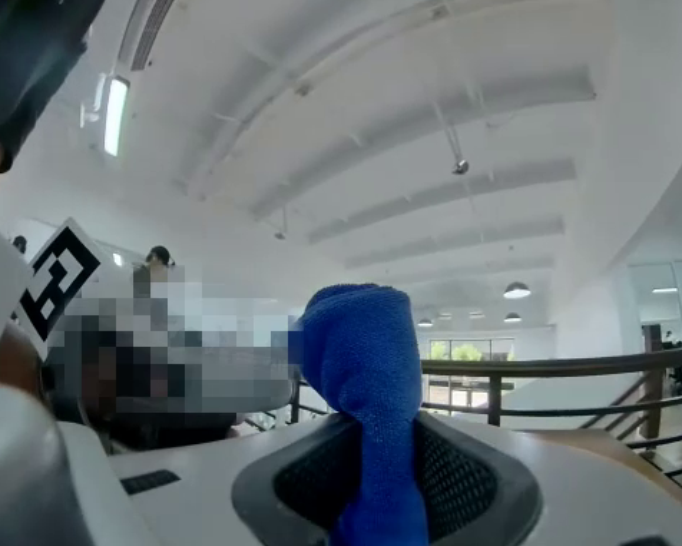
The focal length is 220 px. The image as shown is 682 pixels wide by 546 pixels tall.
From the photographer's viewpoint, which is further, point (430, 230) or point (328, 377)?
point (430, 230)

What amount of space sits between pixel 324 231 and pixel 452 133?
3389mm

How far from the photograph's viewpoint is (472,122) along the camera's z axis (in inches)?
79.68

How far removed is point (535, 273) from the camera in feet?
13.941

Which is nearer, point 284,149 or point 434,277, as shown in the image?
point 284,149

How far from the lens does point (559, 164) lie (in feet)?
6.930

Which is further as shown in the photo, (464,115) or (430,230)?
(430,230)

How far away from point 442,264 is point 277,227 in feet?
13.382

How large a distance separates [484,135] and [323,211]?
313.4 cm

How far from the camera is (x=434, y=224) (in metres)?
4.138

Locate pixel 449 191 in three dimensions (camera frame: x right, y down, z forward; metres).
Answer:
(1.762, -1.442, 3.328)

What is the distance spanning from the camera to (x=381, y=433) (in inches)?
2.84

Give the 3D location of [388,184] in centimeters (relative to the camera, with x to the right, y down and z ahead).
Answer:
(76.0, -151.4, 353.7)

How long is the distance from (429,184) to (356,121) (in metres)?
1.609

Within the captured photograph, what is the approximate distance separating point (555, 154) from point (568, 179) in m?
0.538

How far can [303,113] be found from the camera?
8.027 feet

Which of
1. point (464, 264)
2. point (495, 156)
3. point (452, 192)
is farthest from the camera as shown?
point (464, 264)

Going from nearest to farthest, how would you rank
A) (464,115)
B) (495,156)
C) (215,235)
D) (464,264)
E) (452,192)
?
(464,115), (495,156), (452,192), (215,235), (464,264)

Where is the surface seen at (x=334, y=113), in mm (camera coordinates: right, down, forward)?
(-148, -1927, 2430)

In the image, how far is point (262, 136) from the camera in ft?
8.911

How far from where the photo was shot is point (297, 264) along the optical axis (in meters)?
5.462

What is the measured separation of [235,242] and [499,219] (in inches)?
206.00

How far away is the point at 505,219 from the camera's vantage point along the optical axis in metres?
3.427
